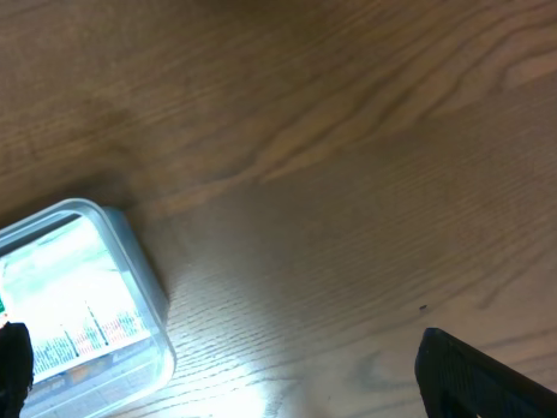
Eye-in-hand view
Distance between end-effector fingertips and the container located at (x=54, y=275)? Tell me briefly.
=> It's 0.214 m.
